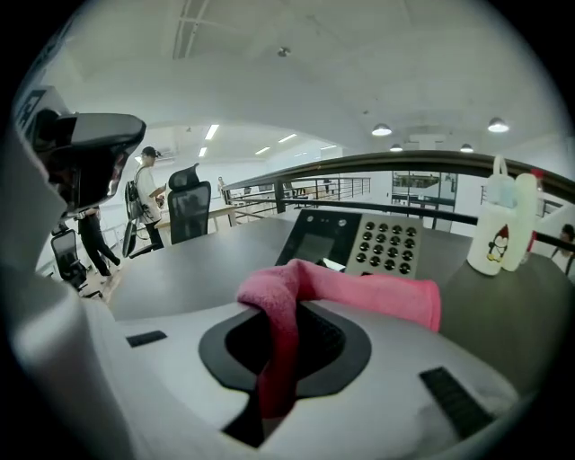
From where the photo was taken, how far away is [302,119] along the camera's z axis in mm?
2752

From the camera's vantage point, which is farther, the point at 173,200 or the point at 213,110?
the point at 213,110

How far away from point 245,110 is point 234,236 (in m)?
2.764

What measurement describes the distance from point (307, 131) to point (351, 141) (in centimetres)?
233.4

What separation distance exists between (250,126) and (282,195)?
7.078 ft

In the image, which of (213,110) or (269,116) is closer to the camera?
(213,110)

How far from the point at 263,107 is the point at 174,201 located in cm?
252.7

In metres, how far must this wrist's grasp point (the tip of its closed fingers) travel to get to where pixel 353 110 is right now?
5.270

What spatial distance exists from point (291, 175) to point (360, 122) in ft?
17.029

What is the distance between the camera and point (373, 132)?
2.758 m

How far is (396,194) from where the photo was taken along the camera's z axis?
19.697ft

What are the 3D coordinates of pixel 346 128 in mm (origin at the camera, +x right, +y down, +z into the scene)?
(1936, -3342, 3748)

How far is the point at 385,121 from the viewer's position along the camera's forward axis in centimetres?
346.5

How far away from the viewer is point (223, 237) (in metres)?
0.453

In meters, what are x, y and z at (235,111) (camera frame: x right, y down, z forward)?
(-0.951, -2.094, 1.920)

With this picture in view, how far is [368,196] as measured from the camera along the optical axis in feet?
20.472

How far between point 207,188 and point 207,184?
26 millimetres

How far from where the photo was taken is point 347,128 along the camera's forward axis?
3774 mm

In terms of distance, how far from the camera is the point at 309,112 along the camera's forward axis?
2756 mm

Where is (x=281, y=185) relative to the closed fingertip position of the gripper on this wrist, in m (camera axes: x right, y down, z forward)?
(-0.049, -0.400, 0.979)

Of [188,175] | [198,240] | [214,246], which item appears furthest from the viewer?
[188,175]

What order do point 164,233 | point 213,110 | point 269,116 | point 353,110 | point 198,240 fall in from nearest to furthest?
point 198,240, point 164,233, point 213,110, point 269,116, point 353,110

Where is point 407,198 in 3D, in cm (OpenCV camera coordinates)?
(622.1, -154.9, 568.7)

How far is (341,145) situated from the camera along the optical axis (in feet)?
13.219

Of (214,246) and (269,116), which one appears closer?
(214,246)

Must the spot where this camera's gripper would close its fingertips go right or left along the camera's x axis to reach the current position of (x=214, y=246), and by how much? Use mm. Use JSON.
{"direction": "left", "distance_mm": 219}
